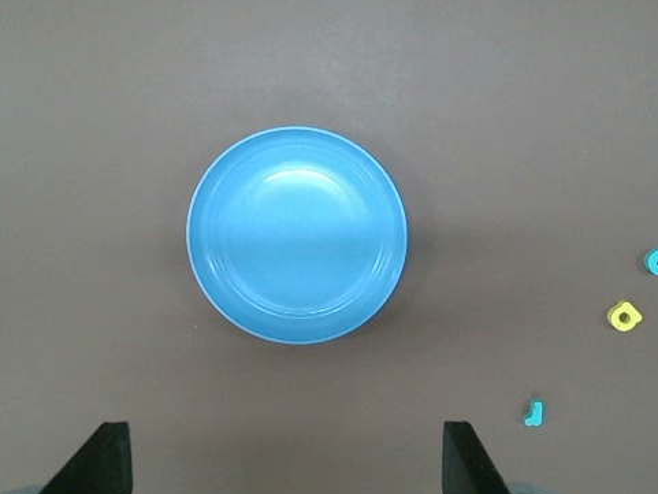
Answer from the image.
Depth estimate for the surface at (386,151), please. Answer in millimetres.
482 mm.
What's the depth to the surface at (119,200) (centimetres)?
50 cm.
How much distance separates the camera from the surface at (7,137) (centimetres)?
49 cm.
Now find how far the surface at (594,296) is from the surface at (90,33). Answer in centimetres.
52 cm.
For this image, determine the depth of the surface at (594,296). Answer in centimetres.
50 cm.
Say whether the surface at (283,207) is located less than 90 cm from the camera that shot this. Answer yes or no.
Yes.
